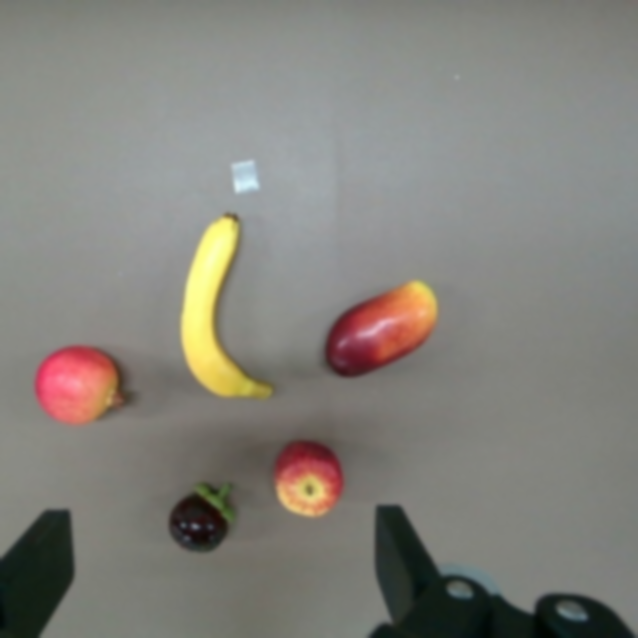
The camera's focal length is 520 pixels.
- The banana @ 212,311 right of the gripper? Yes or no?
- no
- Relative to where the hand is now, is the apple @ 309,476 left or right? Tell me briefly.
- Hmm, right.
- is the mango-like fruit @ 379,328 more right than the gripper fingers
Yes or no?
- yes
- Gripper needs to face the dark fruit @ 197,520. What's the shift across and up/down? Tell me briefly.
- Approximately 2.1 in to the left and 6.5 in down.
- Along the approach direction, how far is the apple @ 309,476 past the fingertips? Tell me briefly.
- 12.8 in forward.
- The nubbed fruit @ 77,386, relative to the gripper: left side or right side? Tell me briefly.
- Left, that's it.
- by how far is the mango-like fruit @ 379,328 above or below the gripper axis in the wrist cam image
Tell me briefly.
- 1.2 in up.
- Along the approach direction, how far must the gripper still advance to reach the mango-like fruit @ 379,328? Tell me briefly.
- Roughly 12.5 in.
